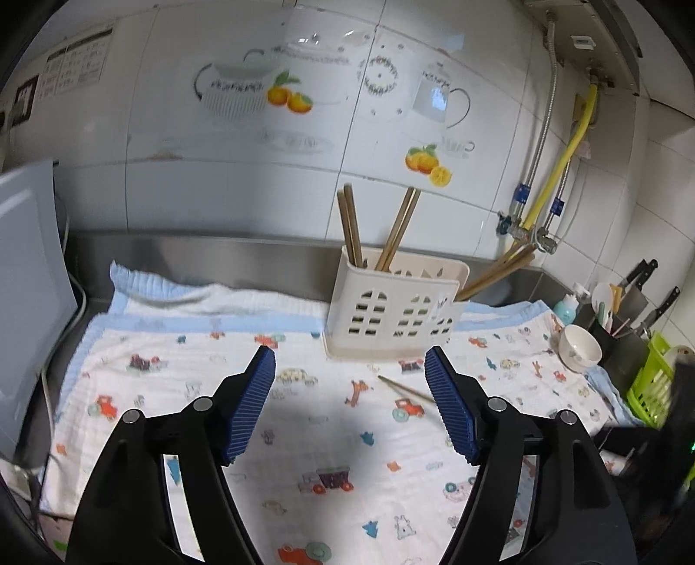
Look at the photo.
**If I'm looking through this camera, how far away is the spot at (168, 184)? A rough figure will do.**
Around 0.30 meters.

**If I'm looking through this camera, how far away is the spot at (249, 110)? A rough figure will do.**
Around 0.29 meters.

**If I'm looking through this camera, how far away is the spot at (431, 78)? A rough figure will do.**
Around 0.32 meters.

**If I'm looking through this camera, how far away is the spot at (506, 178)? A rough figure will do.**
Around 0.46 meters.

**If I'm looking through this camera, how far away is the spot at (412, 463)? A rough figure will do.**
Around 0.24 meters.

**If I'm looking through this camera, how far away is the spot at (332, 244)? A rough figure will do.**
Around 0.41 meters.

